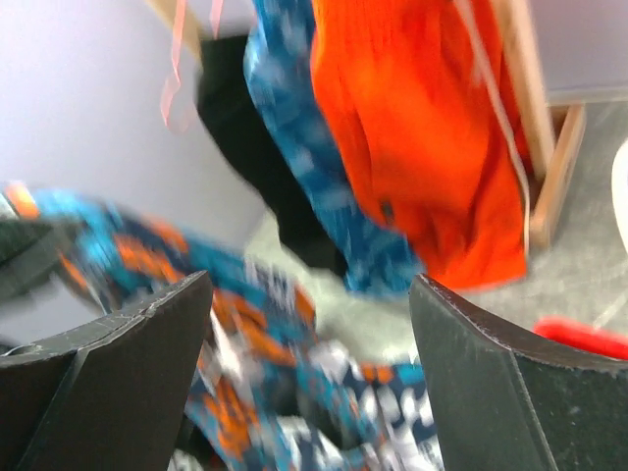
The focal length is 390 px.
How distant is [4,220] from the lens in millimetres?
239

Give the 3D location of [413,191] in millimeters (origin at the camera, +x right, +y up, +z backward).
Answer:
(103, 47, -435)

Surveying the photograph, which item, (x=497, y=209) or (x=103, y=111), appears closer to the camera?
(x=497, y=209)

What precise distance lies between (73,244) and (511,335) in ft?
0.835

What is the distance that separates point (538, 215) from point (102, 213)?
1.585 ft

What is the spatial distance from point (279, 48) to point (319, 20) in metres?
0.060

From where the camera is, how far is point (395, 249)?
571mm

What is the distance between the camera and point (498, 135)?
504 millimetres

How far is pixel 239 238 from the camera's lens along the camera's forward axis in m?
0.941

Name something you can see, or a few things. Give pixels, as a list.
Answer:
- shorts (294, 393)

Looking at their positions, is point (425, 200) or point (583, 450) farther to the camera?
point (425, 200)

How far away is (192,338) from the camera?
12.8 centimetres

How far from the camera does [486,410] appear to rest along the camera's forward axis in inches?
3.06

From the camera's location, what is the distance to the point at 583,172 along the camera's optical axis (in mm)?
548

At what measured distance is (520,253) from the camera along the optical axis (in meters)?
0.505

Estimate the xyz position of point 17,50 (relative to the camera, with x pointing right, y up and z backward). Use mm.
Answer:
(-477, 286, -597)

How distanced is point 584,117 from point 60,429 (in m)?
0.700

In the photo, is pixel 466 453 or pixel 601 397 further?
pixel 466 453
